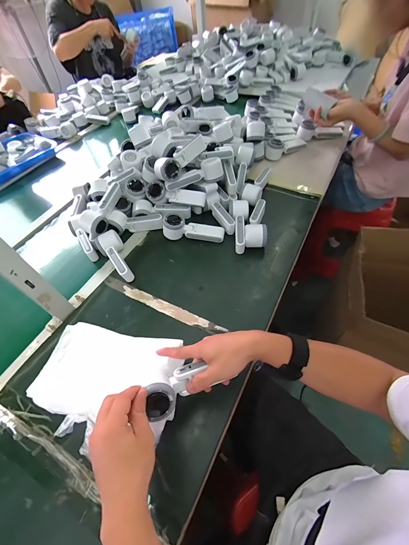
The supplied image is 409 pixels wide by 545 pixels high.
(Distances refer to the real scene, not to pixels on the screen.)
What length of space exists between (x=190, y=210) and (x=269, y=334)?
47.0cm

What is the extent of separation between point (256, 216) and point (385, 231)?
1.700 feet

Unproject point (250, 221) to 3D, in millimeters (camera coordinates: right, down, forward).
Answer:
(123, -137, 677)

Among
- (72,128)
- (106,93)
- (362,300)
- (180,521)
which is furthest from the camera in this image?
(106,93)

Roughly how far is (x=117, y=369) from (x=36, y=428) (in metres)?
0.170

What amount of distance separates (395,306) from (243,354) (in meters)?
1.142

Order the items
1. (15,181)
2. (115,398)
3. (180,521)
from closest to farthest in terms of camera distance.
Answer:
1. (115,398)
2. (180,521)
3. (15,181)

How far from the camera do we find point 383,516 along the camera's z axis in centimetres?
28.4

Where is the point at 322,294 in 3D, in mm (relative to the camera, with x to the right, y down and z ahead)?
(637, 117, 1358)

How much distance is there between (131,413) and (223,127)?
0.817m

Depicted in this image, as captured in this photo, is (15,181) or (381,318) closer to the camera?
(15,181)

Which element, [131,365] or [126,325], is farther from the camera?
[126,325]

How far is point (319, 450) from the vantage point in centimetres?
50.6

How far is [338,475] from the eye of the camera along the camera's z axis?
46.8 centimetres

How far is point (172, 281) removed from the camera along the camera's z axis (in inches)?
24.36

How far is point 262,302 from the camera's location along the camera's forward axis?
560 mm

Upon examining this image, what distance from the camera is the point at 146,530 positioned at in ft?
0.849

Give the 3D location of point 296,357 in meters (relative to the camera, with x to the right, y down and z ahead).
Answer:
(0.138, 0.128, 0.377)

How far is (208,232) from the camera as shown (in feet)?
2.212

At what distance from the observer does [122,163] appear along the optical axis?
28.50 inches

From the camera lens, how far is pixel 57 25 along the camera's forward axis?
140.1 centimetres

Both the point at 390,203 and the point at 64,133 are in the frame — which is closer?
the point at 390,203

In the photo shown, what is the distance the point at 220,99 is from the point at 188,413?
1.366 m
